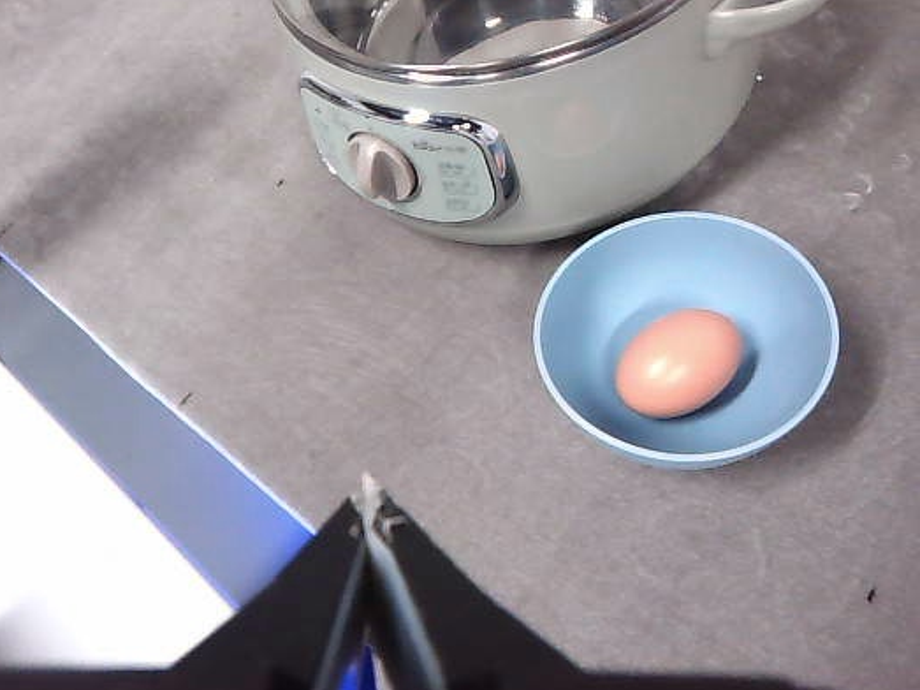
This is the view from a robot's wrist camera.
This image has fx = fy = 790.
Q: Give me the width of the brownish egg @ (679,361), please. Round it. Spell it out.
A: six centimetres
